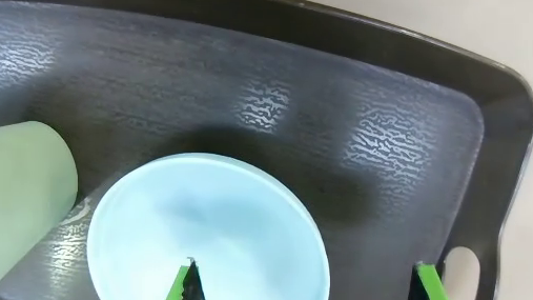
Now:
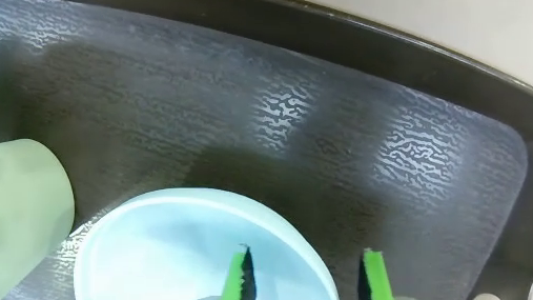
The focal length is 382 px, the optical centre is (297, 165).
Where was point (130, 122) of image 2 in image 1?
[132, 109]
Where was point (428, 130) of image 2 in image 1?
[391, 100]
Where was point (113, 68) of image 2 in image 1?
[115, 62]
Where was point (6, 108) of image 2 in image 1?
[15, 105]
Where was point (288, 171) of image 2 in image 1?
[272, 142]
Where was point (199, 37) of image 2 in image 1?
[191, 31]
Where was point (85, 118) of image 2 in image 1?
[91, 108]
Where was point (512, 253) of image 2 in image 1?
[478, 206]
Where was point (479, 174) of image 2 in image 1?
[441, 136]
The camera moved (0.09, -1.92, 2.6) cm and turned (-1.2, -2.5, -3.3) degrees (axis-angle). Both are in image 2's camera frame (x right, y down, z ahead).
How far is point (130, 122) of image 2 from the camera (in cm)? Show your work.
Match in image 1: (132, 109)
Lens distortion: too large to triangulate
Estimated depth: about 17.2 cm
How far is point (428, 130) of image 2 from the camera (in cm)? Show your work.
Match in image 1: (391, 100)
Lens distortion: too large to triangulate
Estimated depth: about 16.5 cm
